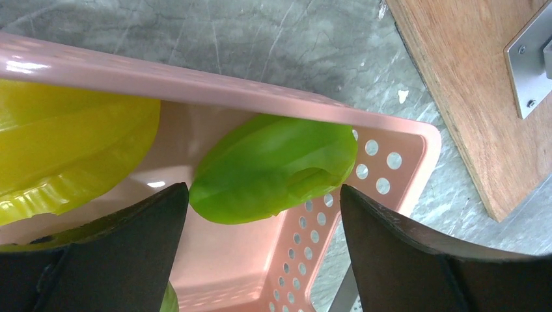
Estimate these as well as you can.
Compared with the jaws, the pink basket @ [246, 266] is off to the left.
In the pointing direction, the distance still to close between the jaws and the wooden board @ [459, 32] is 11.4 cm.
The metal bracket @ [528, 51] is located 25.8 cm from the end effector's fingertips.
Compared with the jaws, the wooden board is off to the right.
